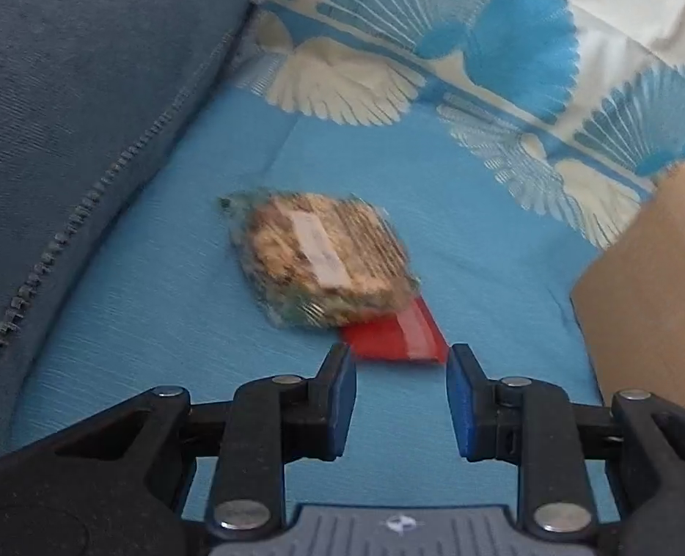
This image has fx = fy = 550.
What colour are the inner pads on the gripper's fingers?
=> The inner pads are blue.
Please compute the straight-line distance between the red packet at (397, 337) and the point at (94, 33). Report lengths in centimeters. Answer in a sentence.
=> The distance is about 18.5 centimeters.
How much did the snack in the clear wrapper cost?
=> Can't tell from the photo.
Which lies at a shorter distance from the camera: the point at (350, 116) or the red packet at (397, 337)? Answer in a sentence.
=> The red packet at (397, 337) is closer to the camera.
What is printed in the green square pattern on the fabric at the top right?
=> The pattern there isn't green squares; it is made of fan or shell shapes in blue, white and cream.
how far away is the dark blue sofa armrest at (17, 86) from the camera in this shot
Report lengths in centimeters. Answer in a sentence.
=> Its depth is about 11.7 centimeters.
